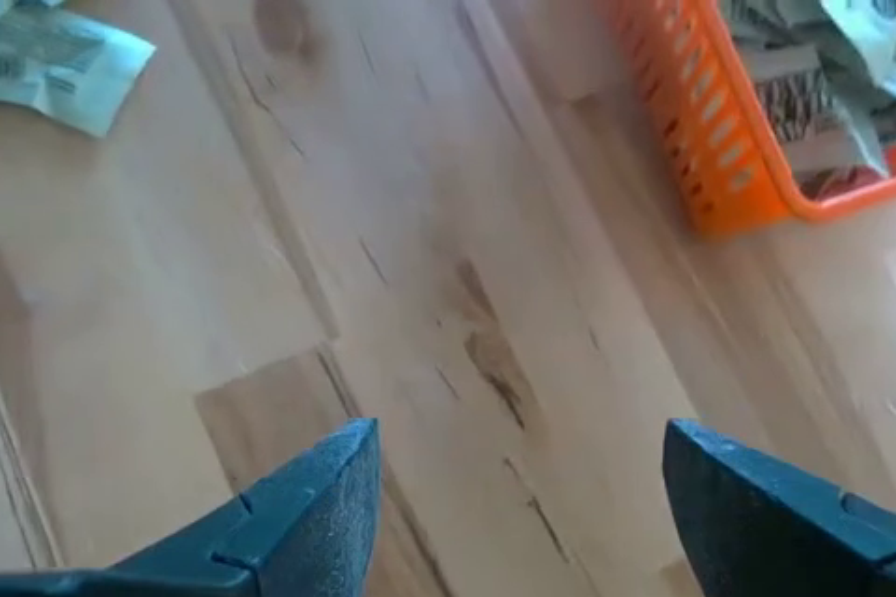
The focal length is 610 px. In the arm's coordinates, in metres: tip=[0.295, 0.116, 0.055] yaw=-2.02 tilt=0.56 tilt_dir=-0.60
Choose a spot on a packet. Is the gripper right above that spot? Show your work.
Packet: at (66, 62)
Going straight down, the gripper lands at: (484, 448)
Gap right in the picture ≈ -0.125 m
Gap up in the picture ≈ 0.110 m
Picture right, in the arm's axes = (cos(yaw), sin(yaw)) = (cos(-2.02), sin(-2.02)) = (-0.434, -0.901)
Picture up, in the arm's axes = (-sin(yaw), cos(yaw)) = (0.901, -0.434)
Move = gap right * picture right + gap up * picture up = -0.125 * (-0.434, -0.901) + 0.110 * (0.901, -0.434) = (0.153, 0.065) m
Goal = tip + move = (0.295, 0.116) + (0.153, 0.065) = (0.448, 0.181) m
Length of the move = sqrt(0.153^2 + 0.065^2) = 0.166 m
Lined up (within 0.02 m)? 0.166 >= 0.02, so no
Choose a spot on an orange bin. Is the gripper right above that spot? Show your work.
Orange bin: at (743, 194)
Going straight down, the gripper lands at: (484, 448)
Gap right in the picture ≈ 0.064 m
Gap up in the picture ≈ 0.065 m
Picture right, in the arm's axes = (cos(yaw), sin(yaw)) = (cos(-2.02), sin(-2.02)) = (-0.434, -0.901)
Picture up, in the arm's axes = (-sin(yaw), cos(yaw)) = (0.901, -0.434)
Move = gap right * picture right + gap up * picture up = 0.064 * (-0.434, -0.901) + 0.065 * (0.901, -0.434) = (0.031, -0.086) m
Goal = tip + move = (0.295, 0.116) + (0.031, -0.086) = (0.326, 0.030) m
Length of the move = sqrt(0.031^2 + (-0.086)^2) = 0.091 m
Lined up (within 0.02 m)? 0.091 >= 0.02, so no
